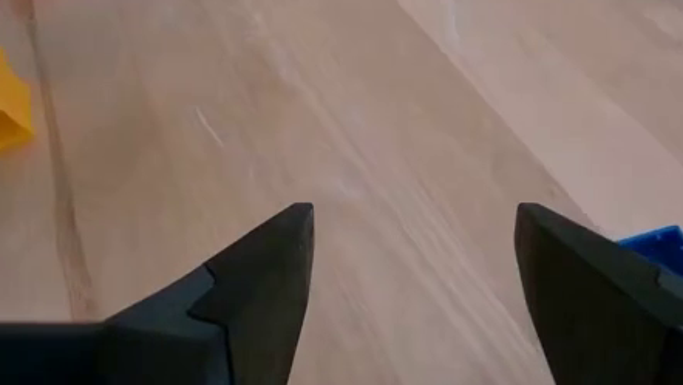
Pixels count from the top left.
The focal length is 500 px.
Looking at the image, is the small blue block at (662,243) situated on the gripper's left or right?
right

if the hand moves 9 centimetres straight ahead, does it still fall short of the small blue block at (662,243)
no

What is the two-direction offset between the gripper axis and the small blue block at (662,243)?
8.7 centimetres to the right, 3.6 centimetres down

